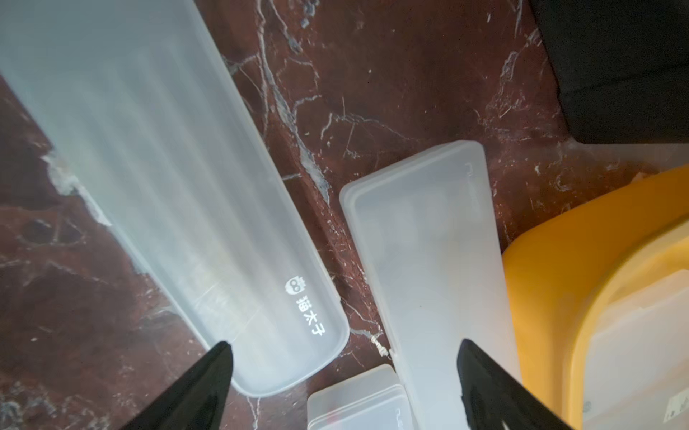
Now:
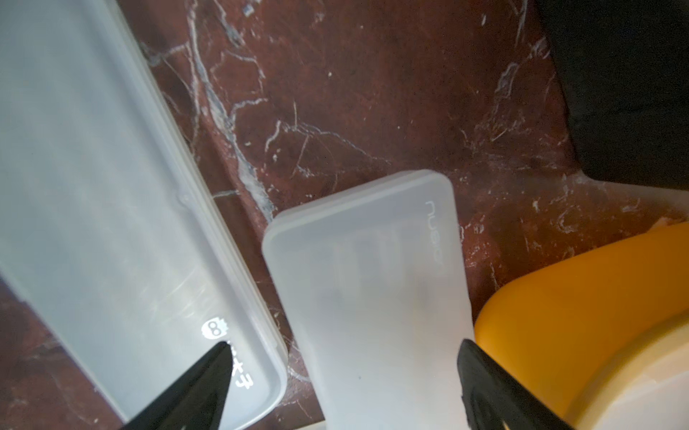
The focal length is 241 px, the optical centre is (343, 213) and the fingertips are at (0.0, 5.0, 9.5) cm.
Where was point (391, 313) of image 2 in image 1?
[441, 258]
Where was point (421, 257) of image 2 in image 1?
[462, 209]
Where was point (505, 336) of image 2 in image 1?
[526, 273]
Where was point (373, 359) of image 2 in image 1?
[428, 297]
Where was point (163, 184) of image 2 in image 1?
[245, 168]
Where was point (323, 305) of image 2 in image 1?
[390, 253]
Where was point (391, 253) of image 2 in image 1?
[440, 208]
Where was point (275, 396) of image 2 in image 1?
[341, 343]
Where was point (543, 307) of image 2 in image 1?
[551, 246]
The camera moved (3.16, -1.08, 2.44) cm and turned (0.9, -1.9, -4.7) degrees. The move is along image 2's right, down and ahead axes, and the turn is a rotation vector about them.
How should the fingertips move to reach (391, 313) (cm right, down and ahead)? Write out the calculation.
Match in image 1: (441, 258)
Lens distortion: small
Without the rotation = (441, 258) rotated by (-0.9, 1.9, 4.7) degrees = (447, 271)
Shift in x = 447 - 391 = 56 px
Pixels from centre = 447 - 343 = 104 px
Depth = (focal length * move right - pixels from centre * move ahead) / shift = (241 * 3.16 - 104 * 2.44) / 56 = (761.56 - 253.76) / 56 = 507.8 / 56 = 9.1 cm
Right of the camera ~ 1.8 cm
Down from the camera ~ 3.5 cm
Offset = (right, down, depth) - fingertips = (1.8, 3.5, 9.1) - (0.0, 5.0, 9.5) = (1.8, -1.5, -0.4) cm
Would closing now pinch that exact spot? maybe
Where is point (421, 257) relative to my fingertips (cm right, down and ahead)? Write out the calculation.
Match in image 1: (462, 209)
Lens distortion: small
Without the rotation = (462, 209) rotated by (-0.9, 1.9, 4.7) degrees = (472, 223)
Shift in x = 472 - 421 = 51 px
Pixels from centre = 472 - 343 = 129 px
Depth = (focal length * move right - pixels from centre * move ahead) / shift = (241 * 3.16 - 129 * 2.44) / 51 = (761.56 - 314.76) / 51 = 446.8 / 51 = 8.8 cm
Right of the camera = (x - centre x) * depth / focal length = (421 - 343) * 8.8 / 241 = 2.8 cm
Down from the camera = (y - centre y) * depth / focal length = (257 - 213) * 8.8 / 241 = 1.6 cm
Offset = (right, down, depth) - fingertips = (2.8, 1.6, 8.8) - (0.0, 5.0, 9.5) = (2.8, -3.4, -0.7) cm
Would closing now pinch that exact spot? no
